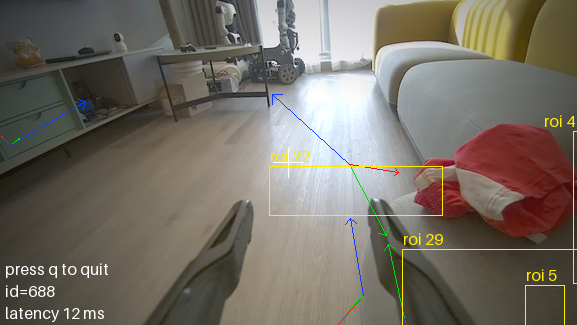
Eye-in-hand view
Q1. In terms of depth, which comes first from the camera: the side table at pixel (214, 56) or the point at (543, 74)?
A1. point at (543, 74)

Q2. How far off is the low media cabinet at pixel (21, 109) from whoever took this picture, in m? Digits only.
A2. 1.45

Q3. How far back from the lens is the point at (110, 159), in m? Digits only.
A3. 1.77

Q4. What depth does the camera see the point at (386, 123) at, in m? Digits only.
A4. 1.77

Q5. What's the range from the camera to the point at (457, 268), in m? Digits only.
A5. 0.30

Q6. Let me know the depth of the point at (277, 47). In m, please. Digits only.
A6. 3.32

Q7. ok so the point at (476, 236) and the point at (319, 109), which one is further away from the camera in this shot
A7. point at (319, 109)

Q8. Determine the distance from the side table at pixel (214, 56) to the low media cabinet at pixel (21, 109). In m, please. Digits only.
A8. 1.13

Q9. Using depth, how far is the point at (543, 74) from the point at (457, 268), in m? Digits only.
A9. 1.04

